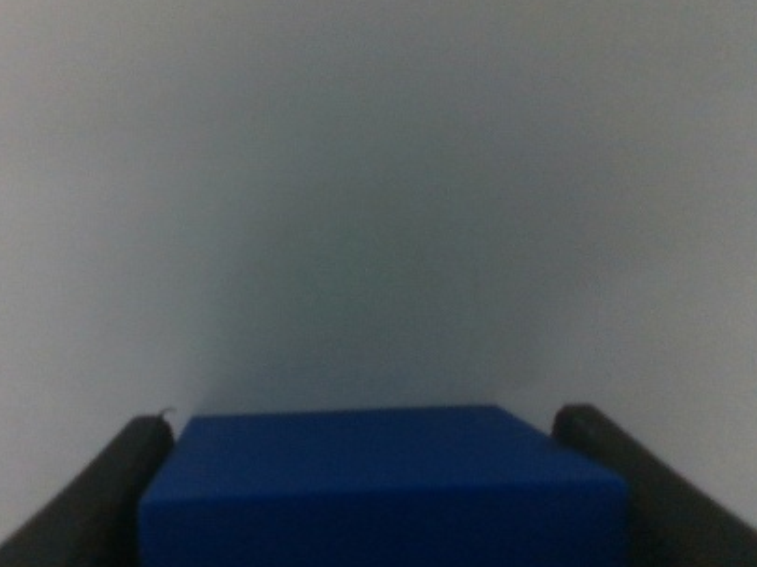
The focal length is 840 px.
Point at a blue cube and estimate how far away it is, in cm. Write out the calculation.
Position in the image: (392, 506)
Endpoints: (140, 504), (625, 504)
Span in the image = 625 - 140 = 485 px
Physical span ~ 5.3 cm
Depth = focal length * physical span / span in the image = 840 * 5.3 / 485 = 9.2 cm
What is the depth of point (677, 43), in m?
0.15
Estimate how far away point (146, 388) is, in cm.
13.7
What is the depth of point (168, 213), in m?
0.14
